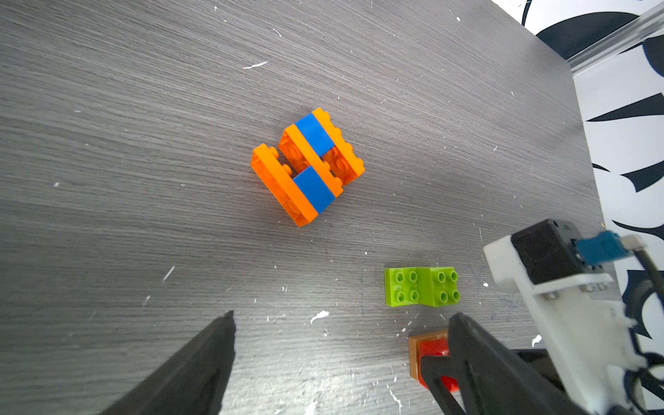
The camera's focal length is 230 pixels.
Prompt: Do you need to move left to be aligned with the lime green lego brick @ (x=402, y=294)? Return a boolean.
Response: False

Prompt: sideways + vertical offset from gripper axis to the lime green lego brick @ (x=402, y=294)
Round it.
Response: Right 6 centimetres, then down 8 centimetres.

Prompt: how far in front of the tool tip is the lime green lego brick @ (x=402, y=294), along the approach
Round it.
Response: 9 centimetres.

